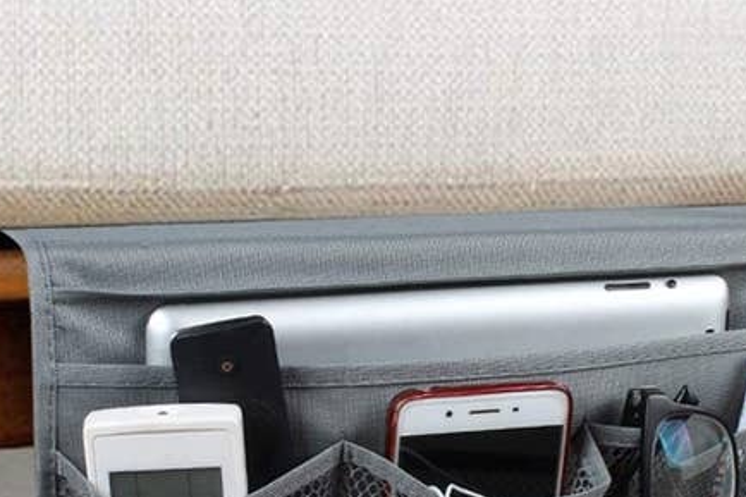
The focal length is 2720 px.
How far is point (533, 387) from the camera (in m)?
1.108
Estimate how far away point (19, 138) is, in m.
1.028
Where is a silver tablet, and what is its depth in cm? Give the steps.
Location: (461, 322)
Edge pixels: (146, 337), (724, 306)
Apparent span = √((724 − 146)² + (337 − 306)²) = 579 px
Real span ≈ 23.5 cm
Depth = focal length × real span ÷ apparent span = 2720 × 23.5 ÷ 579 = 110.4 cm
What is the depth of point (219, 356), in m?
1.052
